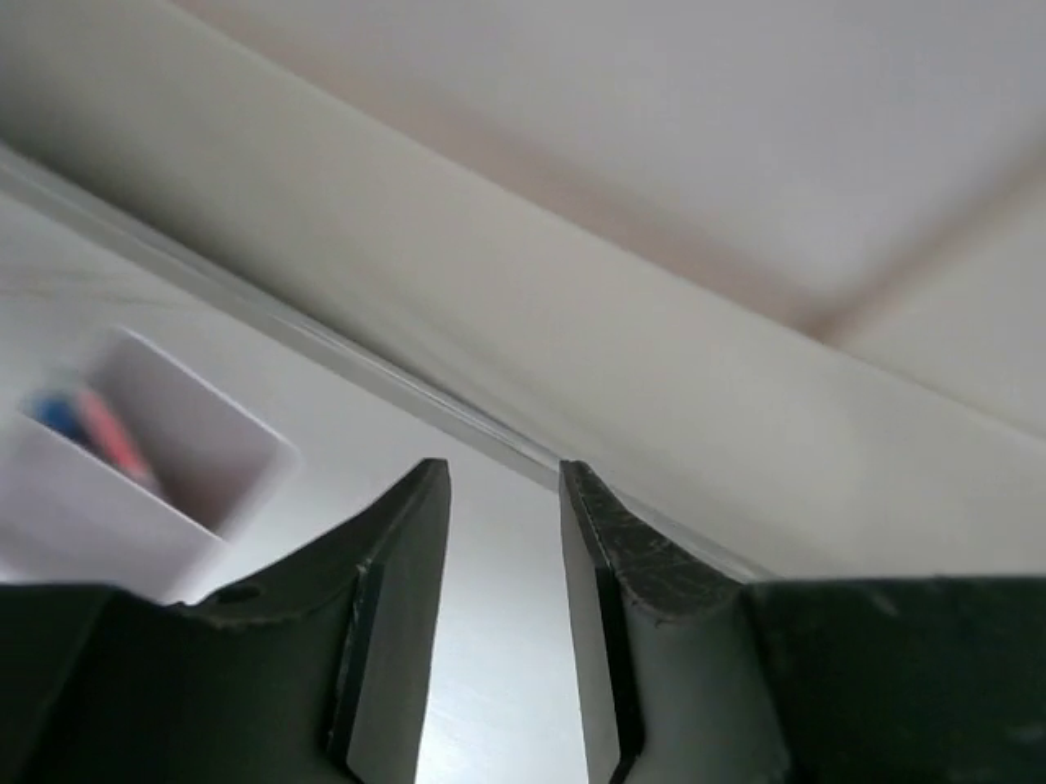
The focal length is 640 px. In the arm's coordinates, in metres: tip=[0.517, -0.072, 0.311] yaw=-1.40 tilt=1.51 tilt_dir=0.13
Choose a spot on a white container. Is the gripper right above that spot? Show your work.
White container: pixel (77, 523)
Where the gripper would land: (190, 684)
Offset right in the image ≈ -0.079 m
Offset up in the image ≈ 0.048 m
Image right, in the arm's axes = (cos(yaw), sin(yaw)) = (cos(-1.40), sin(-1.40)) = (0.170, -0.985)
Image up, in the arm's axes = (-sin(yaw), cos(yaw)) = (0.985, 0.170)
Move = offset right × image right + offset up × image up = -0.079 × (0.170, -0.985) + 0.048 × (0.985, 0.170) = (0.034, 0.086) m
New position = tip + move = (0.517, -0.072) + (0.034, 0.086) = (0.551, 0.014) m
Length of the move = √(0.034² + 0.086²) = 0.092 m
Lined up (within 0.02 m)? 0.092 ≥ 0.02, so no
